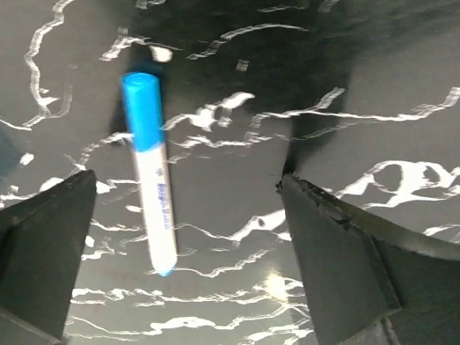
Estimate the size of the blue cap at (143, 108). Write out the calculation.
Real span ≈ 3.3 cm
Endpoints: (139, 72), (148, 150)
Apparent span = √((148 − 139)² + (150 − 72)²) = 79 px
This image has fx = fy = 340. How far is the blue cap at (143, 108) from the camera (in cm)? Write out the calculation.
Depth = focal length × real span / apparent span = 340 × 3.3 / 79 = 14.2 cm
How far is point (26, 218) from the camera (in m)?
0.09
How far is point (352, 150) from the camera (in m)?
0.14
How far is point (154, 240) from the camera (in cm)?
18.3
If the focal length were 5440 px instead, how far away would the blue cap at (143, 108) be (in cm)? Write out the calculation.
Depth = focal length × real span / apparent span = 5440 × 3.3 / 79 = 227.2 cm
